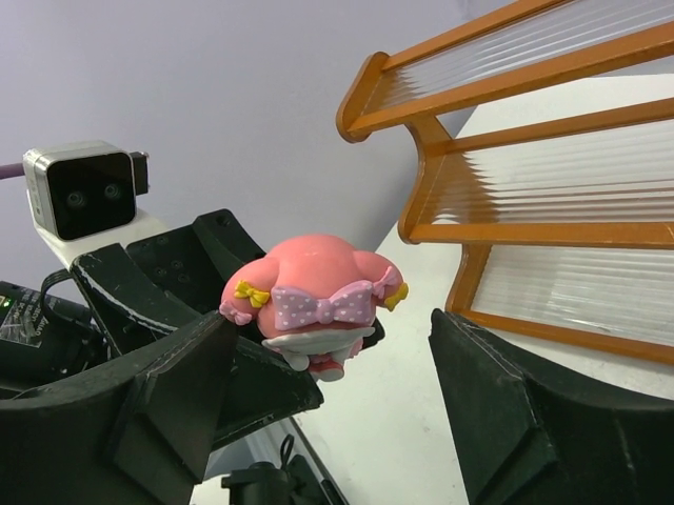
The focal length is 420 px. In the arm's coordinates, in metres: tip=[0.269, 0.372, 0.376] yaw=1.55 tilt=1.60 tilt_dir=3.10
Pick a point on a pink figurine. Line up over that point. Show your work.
Pink figurine: at (314, 294)
Going straight down, the gripper lands at: (608, 488)
Error right in the picture ≈ 0.013 m, after correcting for the viewing angle (in raw pixels, the point is left of the landing spot)
Error up in the picture ≈ -0.014 m, after correcting for the viewing angle (in raw pixels, the point is above the landing spot)
Picture right, in the arm's axes = (cos(yaw), sin(yaw)) = (cos(1.55), sin(1.55)) = (0.021, 1.000)
Picture up, in the arm's axes = (-sin(yaw), cos(yaw)) = (-1.000, 0.021)
Move = error right * picture right + error up * picture up = 0.013 * (0.021, 1.000) + (-0.014) * (-1.000, 0.021) = (0.014, 0.013) m
Goal = tip + move = (0.269, 0.372) + (0.014, 0.013) = (0.283, 0.385) m
Length of the move = sqrt(0.014^2 + 0.013^2) = 0.019 m
Lined up before moving (within 0.02 m)? 0.019 < 0.02, so yes
